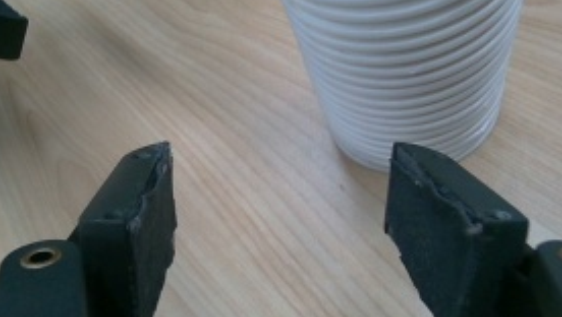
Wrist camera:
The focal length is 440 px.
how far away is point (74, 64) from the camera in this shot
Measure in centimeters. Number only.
29.6
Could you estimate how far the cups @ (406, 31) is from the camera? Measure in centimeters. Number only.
11.9
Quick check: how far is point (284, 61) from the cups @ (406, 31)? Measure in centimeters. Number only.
12.5
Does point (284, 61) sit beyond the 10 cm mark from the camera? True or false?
true
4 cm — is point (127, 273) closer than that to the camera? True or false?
false
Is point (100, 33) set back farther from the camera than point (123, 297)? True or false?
true
